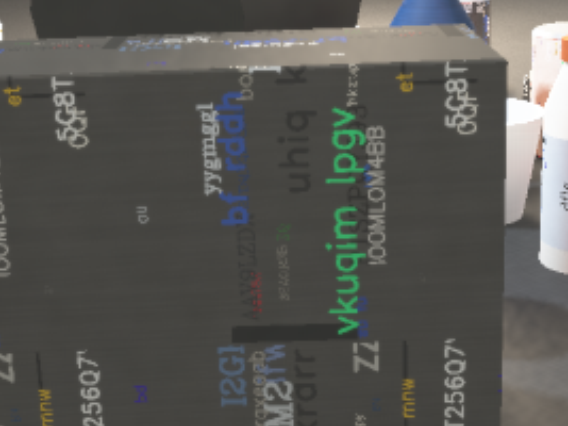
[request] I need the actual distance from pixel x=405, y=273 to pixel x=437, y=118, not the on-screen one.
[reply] 4.3 cm
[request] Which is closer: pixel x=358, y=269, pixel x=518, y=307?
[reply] pixel x=358, y=269
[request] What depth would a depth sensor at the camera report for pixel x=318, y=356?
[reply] 28.4 cm
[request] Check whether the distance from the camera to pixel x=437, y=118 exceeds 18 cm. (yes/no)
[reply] yes
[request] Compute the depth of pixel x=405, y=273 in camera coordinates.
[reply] 27.7 cm
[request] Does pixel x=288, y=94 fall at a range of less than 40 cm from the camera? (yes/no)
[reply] yes
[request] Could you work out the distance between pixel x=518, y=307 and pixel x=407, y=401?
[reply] 32.6 cm
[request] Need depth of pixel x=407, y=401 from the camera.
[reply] 28.9 cm
